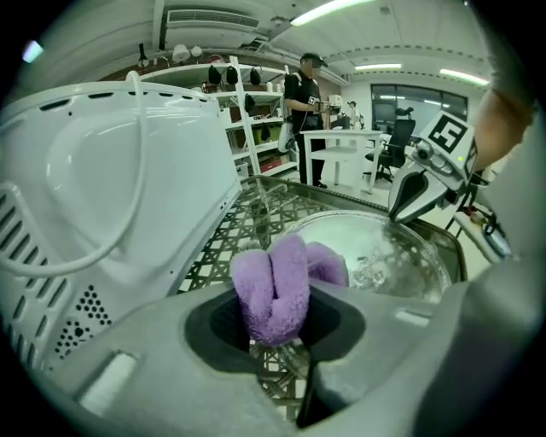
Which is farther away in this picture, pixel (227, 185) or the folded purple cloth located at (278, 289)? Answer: The farther one is pixel (227, 185).
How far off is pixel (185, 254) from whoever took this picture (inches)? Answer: About 5.9 in.
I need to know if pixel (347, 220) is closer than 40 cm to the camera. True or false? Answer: True.
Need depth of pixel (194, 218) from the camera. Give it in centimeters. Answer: Its depth is about 14.4 cm.
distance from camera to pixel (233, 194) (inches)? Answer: Roughly 11.8 in from the viewpoint.
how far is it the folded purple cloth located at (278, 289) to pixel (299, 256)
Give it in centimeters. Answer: Around 2.6 cm, point to point.
